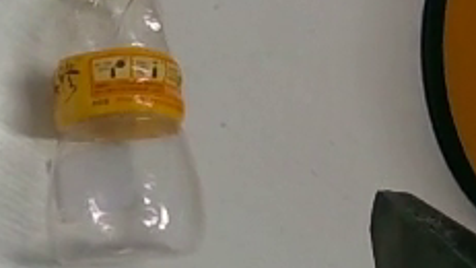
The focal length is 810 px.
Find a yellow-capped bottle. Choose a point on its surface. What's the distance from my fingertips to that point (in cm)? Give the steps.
Where the fingertips would meet: pixel (148, 208), depth: about 14.9 cm
Yellow-capped bottle: pixel (126, 196), depth: about 33.4 cm
Forward = object depth - fingertip depth = 33.4 - 14.9 = 18.5 cm
Right of the fingertips: about -1.6 cm
Down from the fingertips: about 1.6 cm
Distance = sqrt(forward^2 + right^2 + down^2) = sqrt(18.5^2 + (-1.6)^2 + 1.6^2) = 18.6 cm
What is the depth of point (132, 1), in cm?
34.5
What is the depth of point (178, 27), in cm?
41.3
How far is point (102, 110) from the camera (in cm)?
32.6
